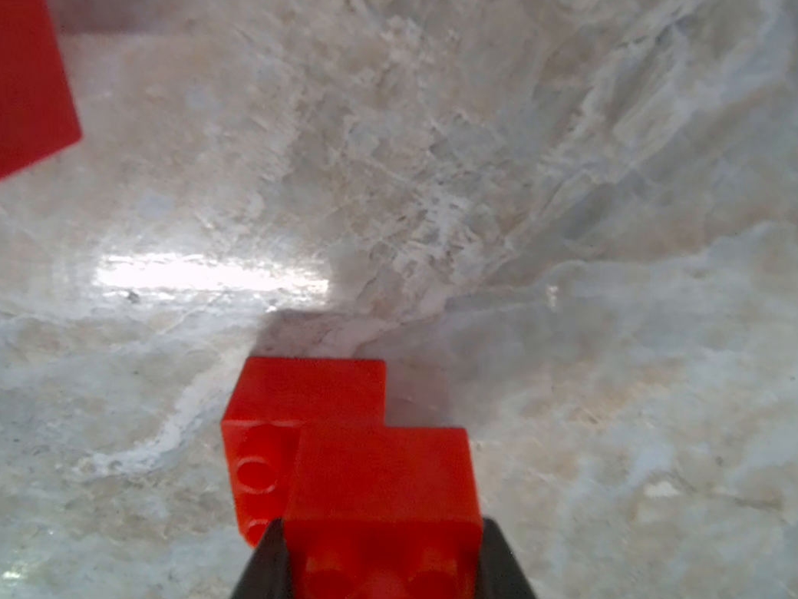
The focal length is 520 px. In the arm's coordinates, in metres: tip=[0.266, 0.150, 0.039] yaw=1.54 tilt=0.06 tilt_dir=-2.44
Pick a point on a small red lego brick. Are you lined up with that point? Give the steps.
Small red lego brick: at (384, 524)
Where the gripper would land: (401, 547)
Gap right in the picture ≈ -0.002 m
Gap up in the picture ≈ 0.016 m
Picture right, in the arm's axes = (cos(yaw), sin(yaw)) = (cos(1.54), sin(1.54)) = (0.031, 1.000)
Picture up, in the arm's axes = (-sin(yaw), cos(yaw)) = (-1.000, 0.031)
Move = gap right × picture right + gap up × picture up = -0.002 × (0.031, 1.000) + 0.016 × (-1.000, 0.031) = (-0.016, -0.002) m
New position = tip + move = (0.266, 0.150) + (-0.016, -0.002) = (0.250, 0.148) m
Length of the move = √((-0.016)² + (-0.002)²) = 0.016 m
Lined up (within 0.02 m)? 0.016 < 0.02, so yes
